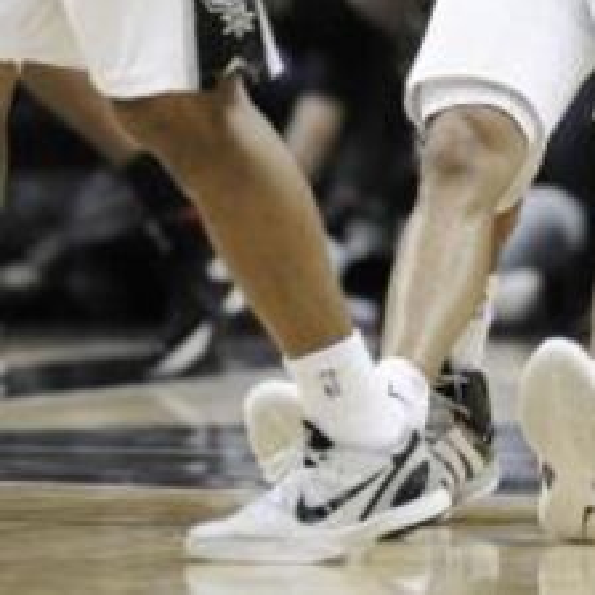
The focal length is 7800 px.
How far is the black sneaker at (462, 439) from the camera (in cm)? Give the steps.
Edges: (451, 367), (463, 508)
True span across the view ≈ 21.5 cm
Span in pixels = sqrt((463 - 451)^2 + (508 - 367)^2) = 142 px
Depth = focal length * true span / span in pixels = 7800 * 21.5 / 142 = 1181.0 cm
